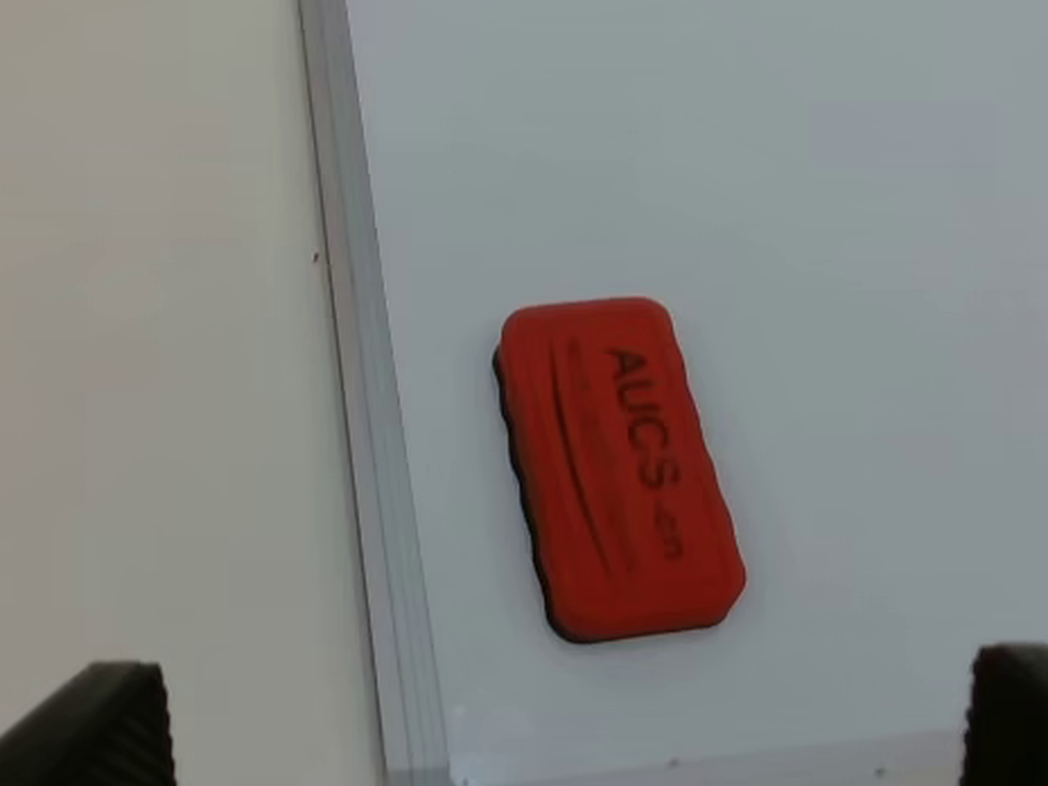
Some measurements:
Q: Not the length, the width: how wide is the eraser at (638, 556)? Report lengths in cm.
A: 5.7cm.
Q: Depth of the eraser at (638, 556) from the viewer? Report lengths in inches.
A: 15.3in.
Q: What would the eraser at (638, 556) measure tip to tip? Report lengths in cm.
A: 10.7cm.
